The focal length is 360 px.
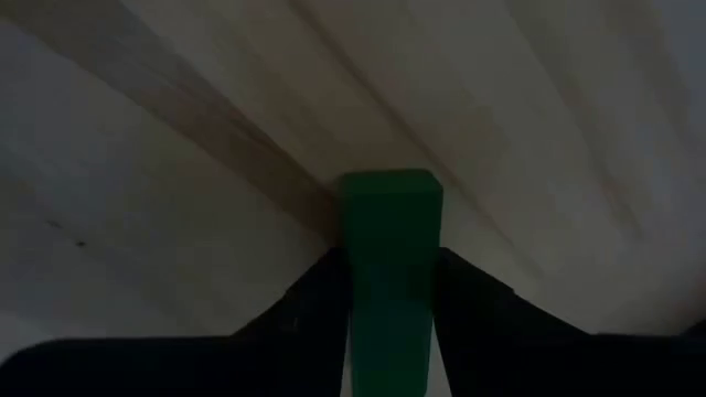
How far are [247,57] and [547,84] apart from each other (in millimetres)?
70

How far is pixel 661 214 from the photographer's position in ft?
0.350

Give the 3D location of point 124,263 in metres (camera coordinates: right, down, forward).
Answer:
(-0.059, 0.016, 0.091)

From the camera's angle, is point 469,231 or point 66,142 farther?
point 469,231

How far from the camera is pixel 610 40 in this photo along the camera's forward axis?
0.272ft

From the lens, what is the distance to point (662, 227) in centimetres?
10.9

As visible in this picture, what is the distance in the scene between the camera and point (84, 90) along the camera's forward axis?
73 millimetres

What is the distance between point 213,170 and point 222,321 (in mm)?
46

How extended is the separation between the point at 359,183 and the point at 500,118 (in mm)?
38

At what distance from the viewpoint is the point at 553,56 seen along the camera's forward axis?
8.3 cm

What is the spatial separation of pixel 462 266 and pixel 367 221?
2.7 centimetres

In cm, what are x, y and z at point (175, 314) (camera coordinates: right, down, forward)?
(-5.0, 3.2, 9.9)

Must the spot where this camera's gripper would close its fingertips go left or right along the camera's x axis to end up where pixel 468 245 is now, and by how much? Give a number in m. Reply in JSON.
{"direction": "right", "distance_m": 0.022}

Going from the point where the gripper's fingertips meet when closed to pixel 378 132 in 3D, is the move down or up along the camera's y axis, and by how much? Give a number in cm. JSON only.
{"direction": "up", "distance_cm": 3.5}

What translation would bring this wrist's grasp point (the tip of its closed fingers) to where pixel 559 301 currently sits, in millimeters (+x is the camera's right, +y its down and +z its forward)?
(56, 15, 7)

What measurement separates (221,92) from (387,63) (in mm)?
37

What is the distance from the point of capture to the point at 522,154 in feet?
0.304

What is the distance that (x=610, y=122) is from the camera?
9.2 centimetres

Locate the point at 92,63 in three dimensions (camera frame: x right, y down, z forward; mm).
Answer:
(-53, -28, 72)

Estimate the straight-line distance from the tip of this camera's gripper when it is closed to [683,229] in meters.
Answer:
0.092

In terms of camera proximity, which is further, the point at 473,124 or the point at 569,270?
the point at 569,270

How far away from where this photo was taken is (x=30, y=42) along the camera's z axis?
0.069 m

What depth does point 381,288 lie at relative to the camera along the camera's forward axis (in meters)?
0.094

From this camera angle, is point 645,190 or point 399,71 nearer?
point 399,71
